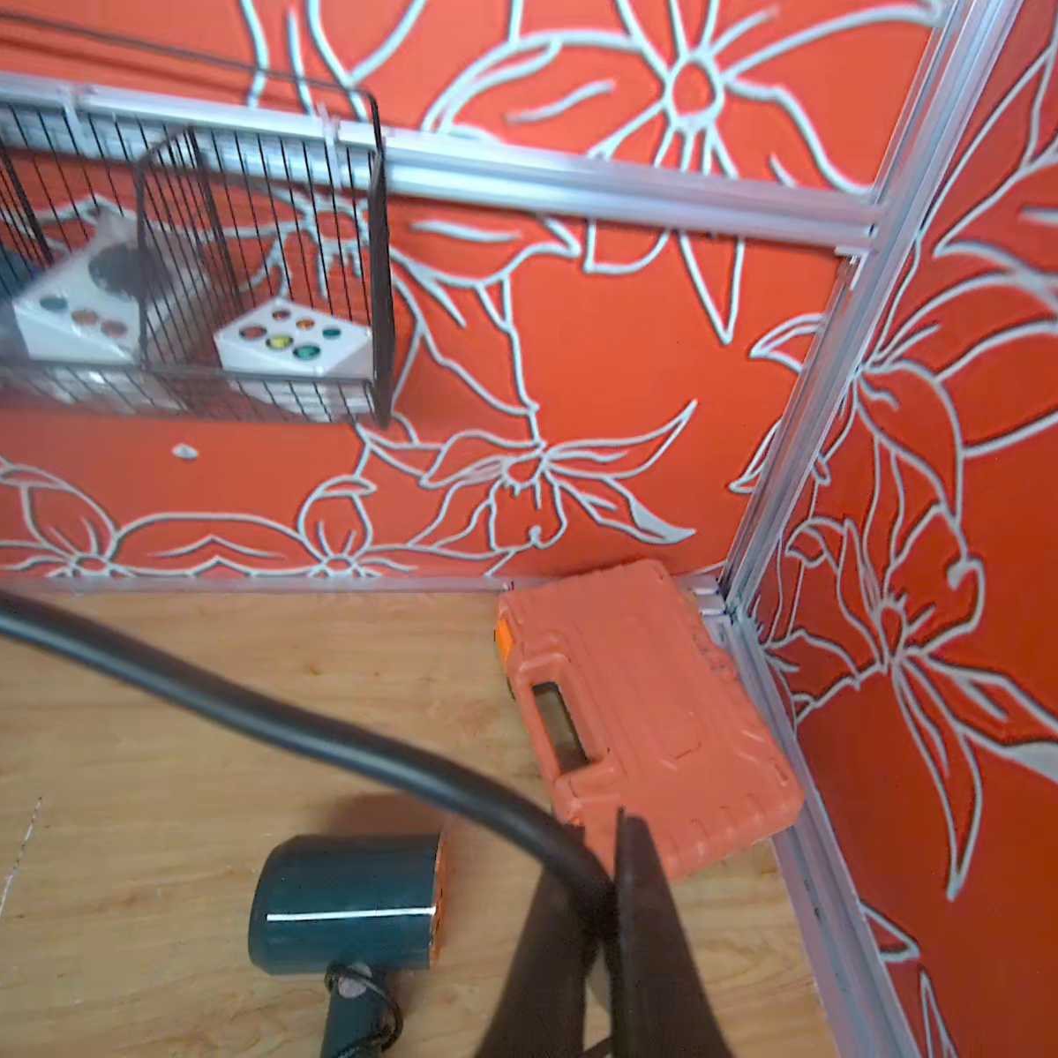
[request] I'd like to know the width of the orange plastic tool case located at 664,751. Report lengths in millimeters. Digits only.
[reply] 191
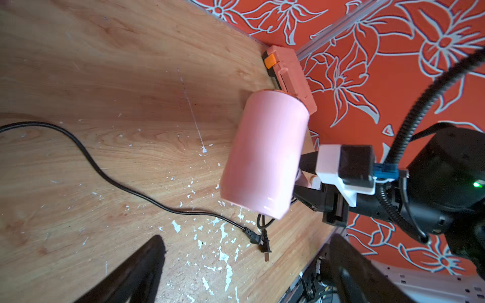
[request] I'd like to know the width of the pink barrel located at 261,165. Report lengths in millimeters. Digits only.
[reply] 67
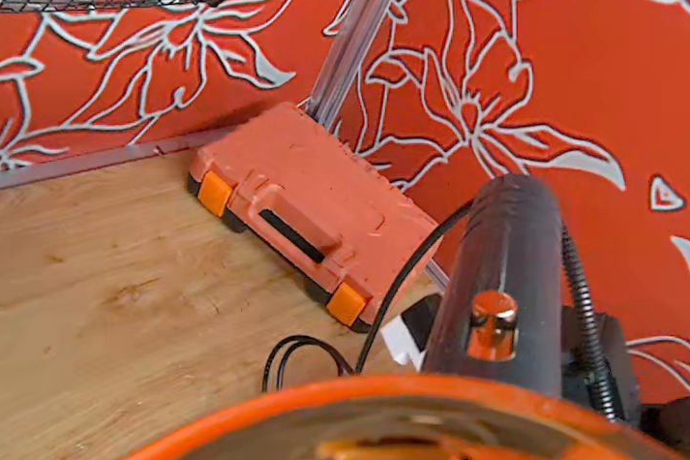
[request] I'd like to know the width of the orange case located at 276,175. Report lengths in millimeters. Digits only.
[reply] 244
